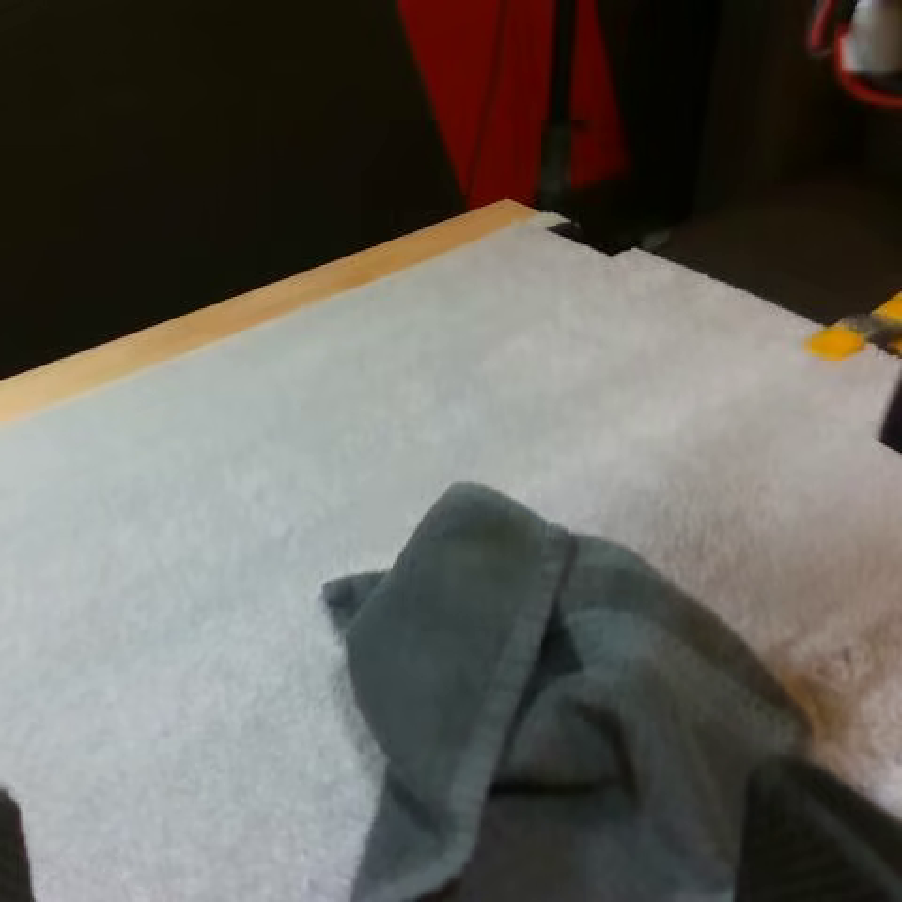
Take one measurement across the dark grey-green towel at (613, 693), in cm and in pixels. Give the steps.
True size ≈ 18.9 cm
Opposite edges: (356, 693), (784, 693)
Size in pixels = 784 − 356 = 428 px
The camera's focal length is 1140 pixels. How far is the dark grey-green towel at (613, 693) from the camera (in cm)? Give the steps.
Depth = focal length × true size / size in pixels = 1140 × 18.9 / 428 = 50.3 cm
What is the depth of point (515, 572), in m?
0.551
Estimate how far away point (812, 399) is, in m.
0.689
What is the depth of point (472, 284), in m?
0.827
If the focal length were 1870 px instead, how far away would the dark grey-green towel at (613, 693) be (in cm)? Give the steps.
Depth = focal length × true size / size in pixels = 1870 × 18.9 / 428 = 82.6 cm
